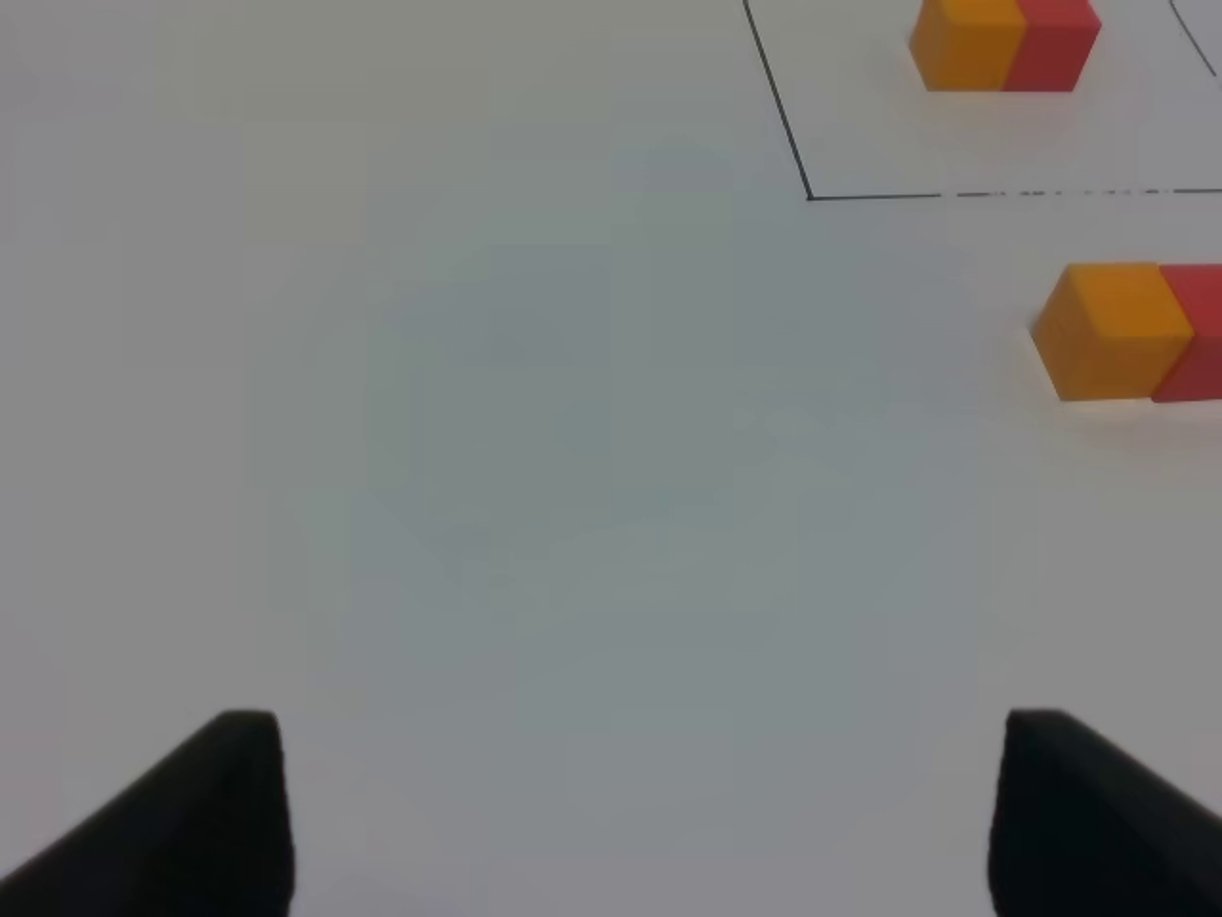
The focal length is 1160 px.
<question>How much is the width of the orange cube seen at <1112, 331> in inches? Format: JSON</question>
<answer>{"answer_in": 2.0}</answer>
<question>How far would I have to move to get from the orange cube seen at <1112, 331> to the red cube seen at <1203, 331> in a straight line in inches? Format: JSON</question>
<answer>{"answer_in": 1.1}</answer>
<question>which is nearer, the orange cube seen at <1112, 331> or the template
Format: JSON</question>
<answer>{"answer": "orange cube"}</answer>
